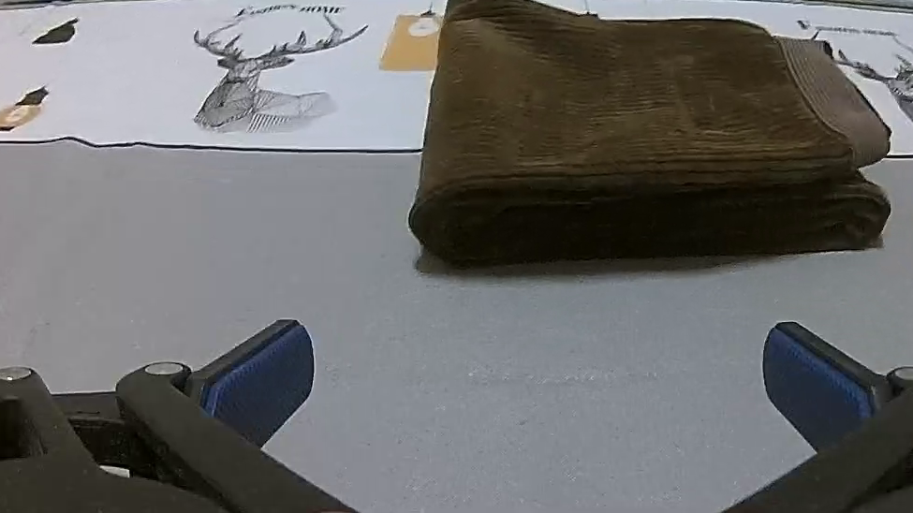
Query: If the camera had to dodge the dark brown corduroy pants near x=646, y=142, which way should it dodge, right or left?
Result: left
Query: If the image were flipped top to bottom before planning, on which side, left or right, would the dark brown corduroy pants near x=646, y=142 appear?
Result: right
